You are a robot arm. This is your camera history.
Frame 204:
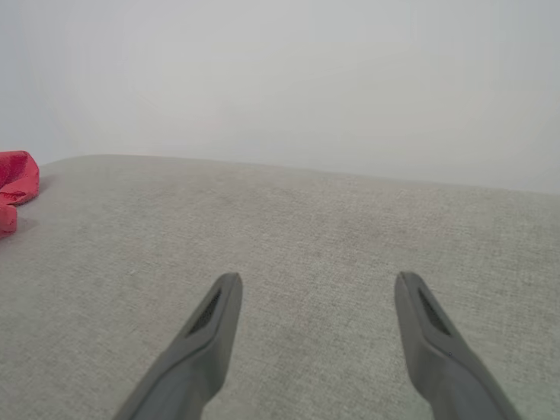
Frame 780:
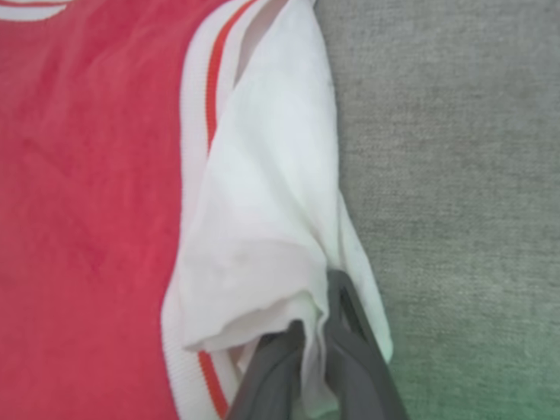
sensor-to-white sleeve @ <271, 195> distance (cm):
9.9
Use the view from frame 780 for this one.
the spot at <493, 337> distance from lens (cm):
9.1
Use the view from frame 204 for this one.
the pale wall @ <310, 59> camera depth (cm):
41.9
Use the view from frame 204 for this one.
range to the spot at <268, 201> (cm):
30.2
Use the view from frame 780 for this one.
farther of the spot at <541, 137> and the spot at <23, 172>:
spot at <23, 172>
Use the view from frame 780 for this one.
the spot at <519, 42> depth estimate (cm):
10.6
